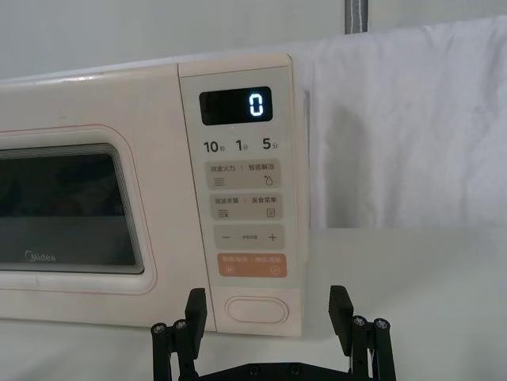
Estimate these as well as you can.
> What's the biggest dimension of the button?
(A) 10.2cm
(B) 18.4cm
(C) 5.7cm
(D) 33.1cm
C
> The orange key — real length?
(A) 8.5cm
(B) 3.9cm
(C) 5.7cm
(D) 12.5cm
C
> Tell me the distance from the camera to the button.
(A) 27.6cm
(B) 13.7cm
A
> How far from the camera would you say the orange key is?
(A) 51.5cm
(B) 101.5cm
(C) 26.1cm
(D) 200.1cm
C
